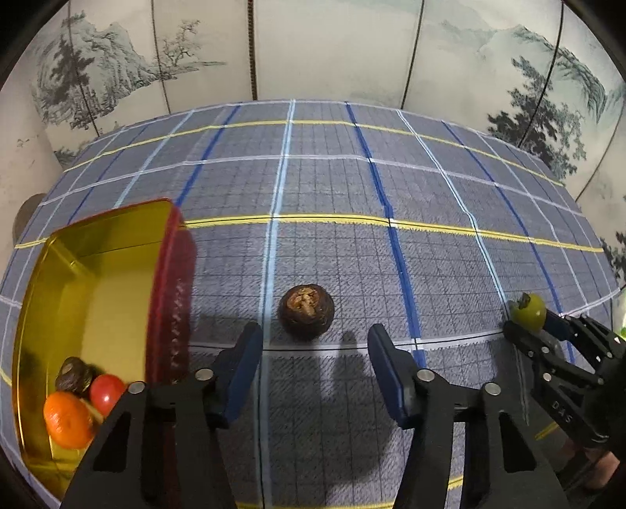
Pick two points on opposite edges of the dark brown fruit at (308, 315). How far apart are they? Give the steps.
Real size ≈ 3.4 cm
Edge pixels: (294, 286), (318, 335)
Apparent size = sqrt((318 - 294)^2 + (335 - 286)^2) = 55 px
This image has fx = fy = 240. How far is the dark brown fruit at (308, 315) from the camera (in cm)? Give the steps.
Distance from the camera = focal length * real size / apparent size = 240 * 3.4 / 55 = 14.8 cm
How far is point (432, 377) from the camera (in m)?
0.071
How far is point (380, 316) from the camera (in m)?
0.161
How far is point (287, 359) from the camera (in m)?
0.142
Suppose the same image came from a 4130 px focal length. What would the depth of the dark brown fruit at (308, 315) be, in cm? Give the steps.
Distance from the camera = focal length * real size / apparent size = 4130 * 3.4 / 55 = 255.3 cm
